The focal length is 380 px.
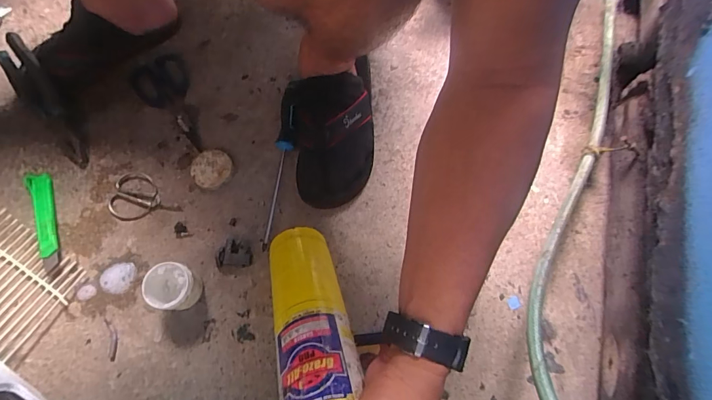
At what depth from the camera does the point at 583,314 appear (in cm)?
48.3

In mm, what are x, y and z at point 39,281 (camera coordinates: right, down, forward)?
(-408, 105, 495)

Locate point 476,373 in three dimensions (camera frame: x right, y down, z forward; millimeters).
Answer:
(146, 210, 464)

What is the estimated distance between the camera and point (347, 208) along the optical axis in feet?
1.77

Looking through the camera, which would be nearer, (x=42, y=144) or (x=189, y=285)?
(x=189, y=285)

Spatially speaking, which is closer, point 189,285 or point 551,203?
point 189,285

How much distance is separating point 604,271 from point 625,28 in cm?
39.4

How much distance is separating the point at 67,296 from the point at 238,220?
0.23 metres

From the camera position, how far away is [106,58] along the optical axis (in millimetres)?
595

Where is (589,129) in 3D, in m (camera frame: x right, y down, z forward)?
(0.334, -0.101, 0.550)

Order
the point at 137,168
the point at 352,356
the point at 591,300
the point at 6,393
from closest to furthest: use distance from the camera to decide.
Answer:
the point at 352,356
the point at 6,393
the point at 591,300
the point at 137,168

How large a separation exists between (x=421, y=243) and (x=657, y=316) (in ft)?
0.74

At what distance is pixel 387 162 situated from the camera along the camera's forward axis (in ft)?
1.83

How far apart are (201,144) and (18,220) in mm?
263

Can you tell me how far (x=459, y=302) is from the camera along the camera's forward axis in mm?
277

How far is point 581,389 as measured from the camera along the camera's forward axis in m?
0.46

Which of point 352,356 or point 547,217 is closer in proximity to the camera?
point 352,356

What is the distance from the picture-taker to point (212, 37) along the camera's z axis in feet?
2.08

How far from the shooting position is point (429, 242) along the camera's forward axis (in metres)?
0.29

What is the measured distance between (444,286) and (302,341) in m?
0.13

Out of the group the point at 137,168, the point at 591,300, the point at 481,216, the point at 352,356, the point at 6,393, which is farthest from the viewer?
the point at 137,168

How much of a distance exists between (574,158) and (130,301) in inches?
24.75

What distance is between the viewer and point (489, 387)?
457 mm
